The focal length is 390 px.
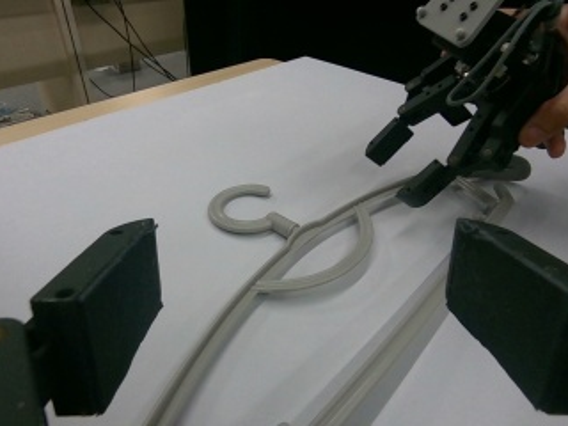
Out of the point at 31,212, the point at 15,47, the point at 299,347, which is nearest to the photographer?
the point at 299,347

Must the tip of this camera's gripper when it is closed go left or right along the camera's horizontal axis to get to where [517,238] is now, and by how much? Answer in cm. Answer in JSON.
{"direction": "right", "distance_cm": 4.6}

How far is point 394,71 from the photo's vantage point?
1.04m

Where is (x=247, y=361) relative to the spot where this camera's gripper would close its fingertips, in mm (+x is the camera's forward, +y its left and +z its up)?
(96, 26, -73)

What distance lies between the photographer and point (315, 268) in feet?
0.89

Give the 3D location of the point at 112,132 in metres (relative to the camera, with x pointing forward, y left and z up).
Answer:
(0.420, 0.190, 0.089)

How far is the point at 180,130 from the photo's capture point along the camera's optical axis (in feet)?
1.42

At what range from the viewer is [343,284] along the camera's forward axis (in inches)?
10.22

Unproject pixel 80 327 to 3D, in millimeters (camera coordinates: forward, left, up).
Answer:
(65, 35, -20)

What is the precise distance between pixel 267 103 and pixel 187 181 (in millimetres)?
207

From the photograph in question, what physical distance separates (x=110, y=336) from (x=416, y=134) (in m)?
0.44

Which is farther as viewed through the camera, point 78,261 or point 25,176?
point 25,176

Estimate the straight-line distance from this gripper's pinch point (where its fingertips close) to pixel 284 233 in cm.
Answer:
17.6

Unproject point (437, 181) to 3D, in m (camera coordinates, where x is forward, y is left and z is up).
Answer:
(0.282, -0.111, 0.023)

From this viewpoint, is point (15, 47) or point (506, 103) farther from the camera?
point (15, 47)

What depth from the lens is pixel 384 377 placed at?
20.7 centimetres

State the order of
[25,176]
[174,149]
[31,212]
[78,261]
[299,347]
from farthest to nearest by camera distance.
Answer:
[174,149], [25,176], [31,212], [299,347], [78,261]

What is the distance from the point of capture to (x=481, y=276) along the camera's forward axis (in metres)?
0.09

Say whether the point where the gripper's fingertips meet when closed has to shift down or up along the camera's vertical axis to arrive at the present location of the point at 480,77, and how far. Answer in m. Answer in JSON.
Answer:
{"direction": "up", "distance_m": 0.098}

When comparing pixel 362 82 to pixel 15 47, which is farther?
pixel 15 47

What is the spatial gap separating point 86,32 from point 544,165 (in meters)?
1.62

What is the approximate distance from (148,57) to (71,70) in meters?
0.33

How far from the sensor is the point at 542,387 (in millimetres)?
72

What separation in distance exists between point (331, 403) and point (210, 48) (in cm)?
150.0

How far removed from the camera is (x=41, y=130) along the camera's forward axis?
447mm

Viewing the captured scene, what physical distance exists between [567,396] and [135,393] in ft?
0.60

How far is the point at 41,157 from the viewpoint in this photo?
367 mm
